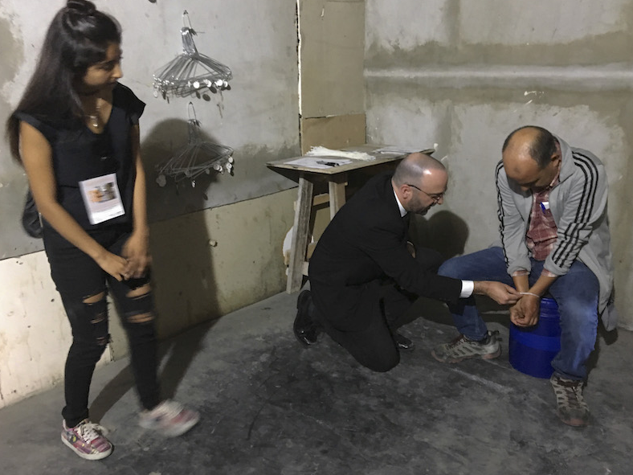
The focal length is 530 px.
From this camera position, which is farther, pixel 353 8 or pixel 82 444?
pixel 353 8

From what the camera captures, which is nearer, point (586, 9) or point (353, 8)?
point (586, 9)

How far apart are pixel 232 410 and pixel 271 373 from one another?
30 cm

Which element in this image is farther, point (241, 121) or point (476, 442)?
point (241, 121)

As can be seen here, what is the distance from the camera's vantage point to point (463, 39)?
9.54ft

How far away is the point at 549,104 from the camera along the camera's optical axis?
2652mm

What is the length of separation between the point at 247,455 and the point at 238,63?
1851 millimetres

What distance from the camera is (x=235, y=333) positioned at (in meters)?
2.71

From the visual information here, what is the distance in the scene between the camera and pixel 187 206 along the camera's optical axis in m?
2.64

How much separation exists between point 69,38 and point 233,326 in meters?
1.69

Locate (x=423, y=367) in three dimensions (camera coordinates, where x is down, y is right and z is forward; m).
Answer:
(0.58, 0.48, 2.37)

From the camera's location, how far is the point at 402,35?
10.4 ft

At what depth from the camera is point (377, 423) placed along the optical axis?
2.01 metres

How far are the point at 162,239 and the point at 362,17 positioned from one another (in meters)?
1.87

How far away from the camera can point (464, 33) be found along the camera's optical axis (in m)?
2.90

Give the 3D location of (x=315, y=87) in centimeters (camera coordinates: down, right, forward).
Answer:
(-88, -1, 311)

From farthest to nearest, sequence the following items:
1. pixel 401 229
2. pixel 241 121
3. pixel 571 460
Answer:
pixel 241 121
pixel 401 229
pixel 571 460

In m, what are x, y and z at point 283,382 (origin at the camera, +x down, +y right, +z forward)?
(0.62, -0.14, 2.29)

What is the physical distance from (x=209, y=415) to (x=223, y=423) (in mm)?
84

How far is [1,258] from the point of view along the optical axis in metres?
2.04

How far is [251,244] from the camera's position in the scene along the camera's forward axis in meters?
2.98

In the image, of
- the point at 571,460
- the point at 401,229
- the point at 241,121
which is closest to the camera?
the point at 571,460

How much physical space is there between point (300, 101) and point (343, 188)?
590 millimetres
